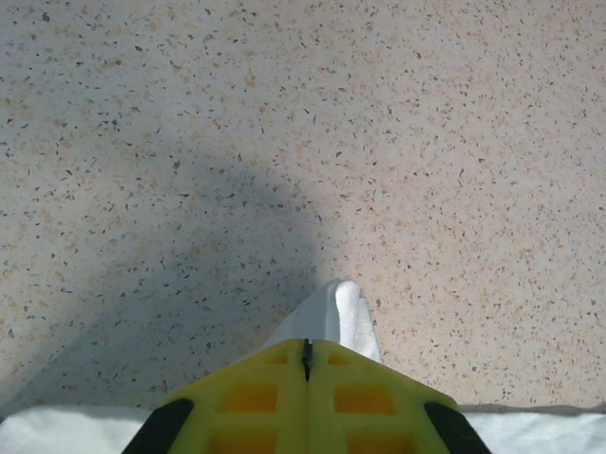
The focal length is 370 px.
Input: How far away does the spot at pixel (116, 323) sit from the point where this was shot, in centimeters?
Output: 18.1 centimeters
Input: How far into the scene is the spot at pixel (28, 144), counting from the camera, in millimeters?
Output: 178 millimeters
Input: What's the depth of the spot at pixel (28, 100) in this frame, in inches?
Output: 7.1 inches
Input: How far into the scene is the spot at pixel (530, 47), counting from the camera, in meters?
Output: 0.266 meters
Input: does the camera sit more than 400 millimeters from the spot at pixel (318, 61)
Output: no
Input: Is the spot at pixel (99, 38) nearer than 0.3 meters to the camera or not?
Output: yes
